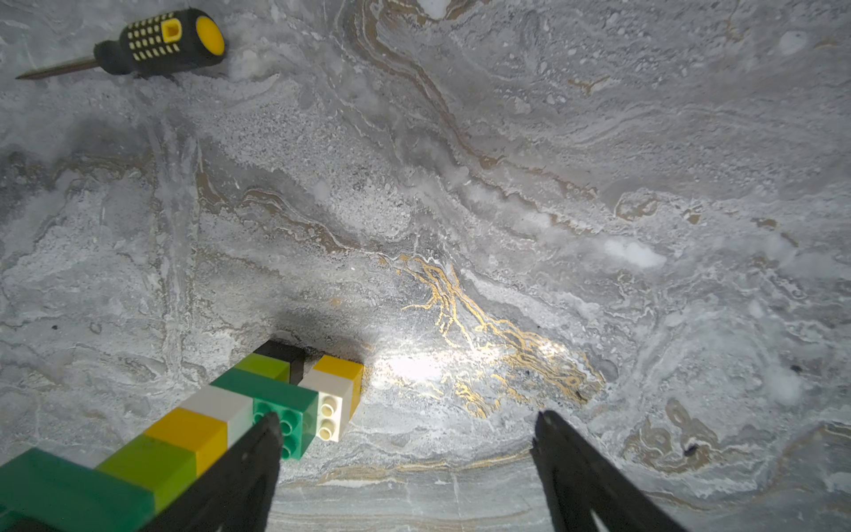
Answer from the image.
From the wrist camera view, how far is the giraffe @ column 208, row 424 from the fingertips, in centimetres? Spell it out.
Answer: thirteen centimetres
From the wrist camera view, how far is the black-and-yellow screwdriver @ column 161, row 41 from the fingertips, in centimetres? Spell it out.
Answer: twenty-five centimetres
